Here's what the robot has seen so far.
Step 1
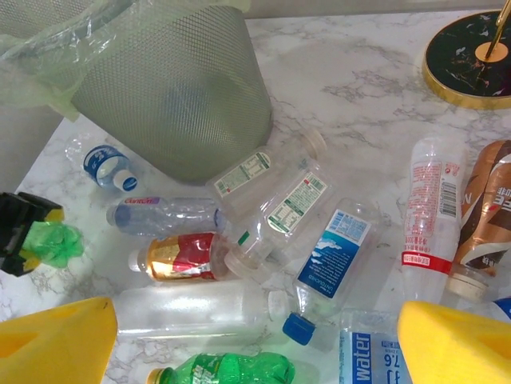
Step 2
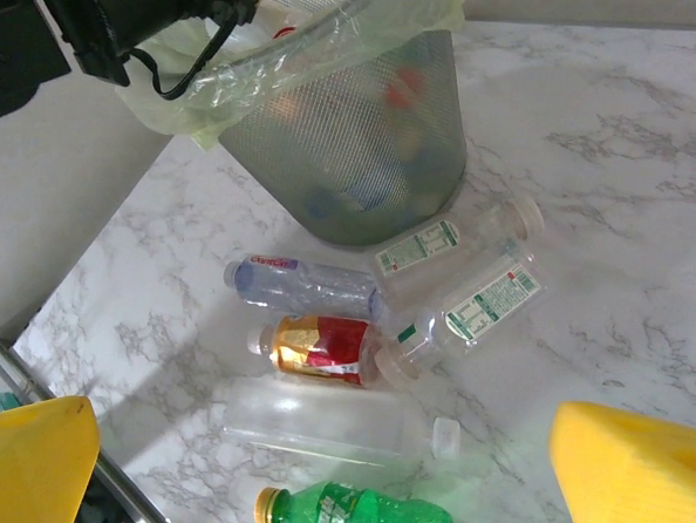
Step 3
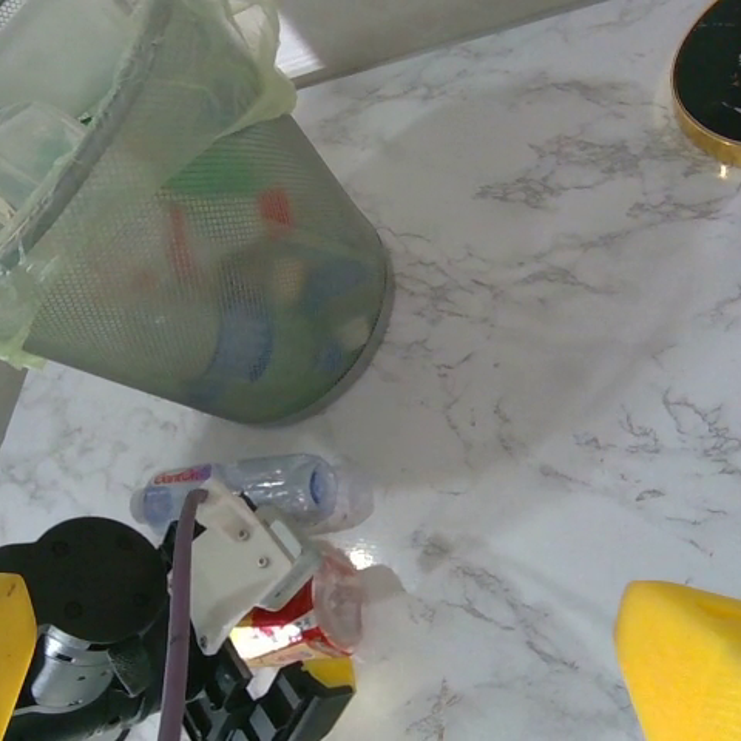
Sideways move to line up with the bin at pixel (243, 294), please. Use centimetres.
Estimate: 4.9 centimeters left.
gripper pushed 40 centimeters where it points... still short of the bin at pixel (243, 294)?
no
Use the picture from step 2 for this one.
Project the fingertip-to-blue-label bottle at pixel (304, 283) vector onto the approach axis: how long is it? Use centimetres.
Roughly 33.9 centimeters ahead of the tips.
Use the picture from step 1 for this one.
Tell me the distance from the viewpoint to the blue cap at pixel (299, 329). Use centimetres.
The camera is 32.2 centimeters from the blue cap at pixel (299, 329).
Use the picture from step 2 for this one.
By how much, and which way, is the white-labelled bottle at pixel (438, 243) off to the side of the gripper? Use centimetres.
Maybe 10.3 centimeters right.
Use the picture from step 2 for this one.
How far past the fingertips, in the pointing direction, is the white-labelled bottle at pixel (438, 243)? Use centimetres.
31.1 centimeters from the fingertips.
